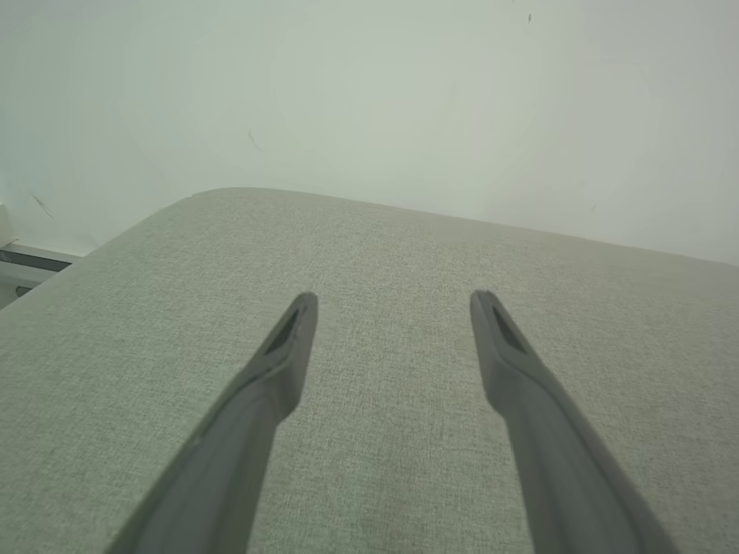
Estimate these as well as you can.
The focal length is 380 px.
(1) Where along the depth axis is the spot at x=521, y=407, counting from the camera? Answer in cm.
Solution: Approx. 7.3 cm
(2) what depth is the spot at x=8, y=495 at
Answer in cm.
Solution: Approx. 16.5 cm
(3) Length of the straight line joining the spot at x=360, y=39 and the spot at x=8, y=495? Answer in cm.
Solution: Approx. 60.9 cm
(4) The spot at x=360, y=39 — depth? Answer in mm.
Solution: Approx. 551 mm
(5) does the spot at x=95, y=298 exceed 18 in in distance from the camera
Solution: No
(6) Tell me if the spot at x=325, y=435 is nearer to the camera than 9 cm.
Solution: No
